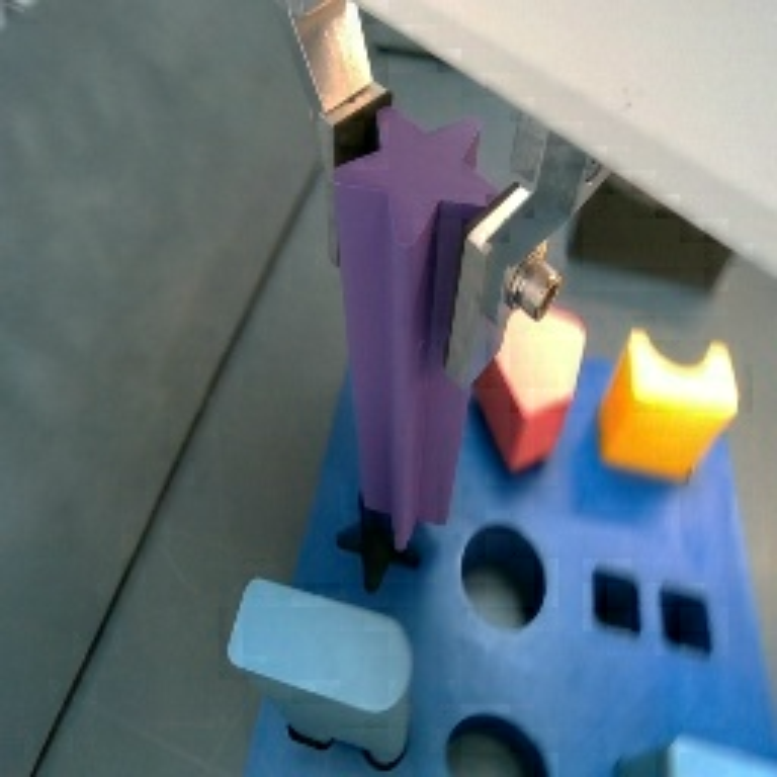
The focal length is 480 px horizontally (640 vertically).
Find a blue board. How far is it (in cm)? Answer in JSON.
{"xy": [641, 635], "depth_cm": 22.9}
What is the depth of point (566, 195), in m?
0.09
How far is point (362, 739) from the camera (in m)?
0.17
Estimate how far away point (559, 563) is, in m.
0.25
